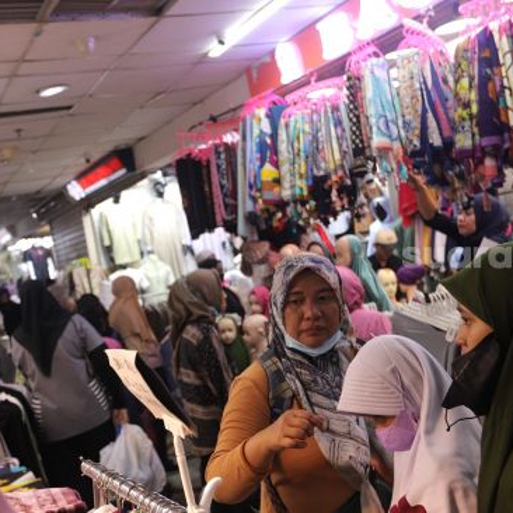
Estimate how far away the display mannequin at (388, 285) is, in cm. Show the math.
Edge pixels: (383, 268), (396, 302)
Physical span ≈ 27.3 cm
Span in pixels = √((396 - 383)² + (302 - 268)²) = 36 px
Focal length ≈ 740 px
Distance from the camera = focal length · physical span / span in pixels = 740 · 27.3 / 36 = 561.2 cm
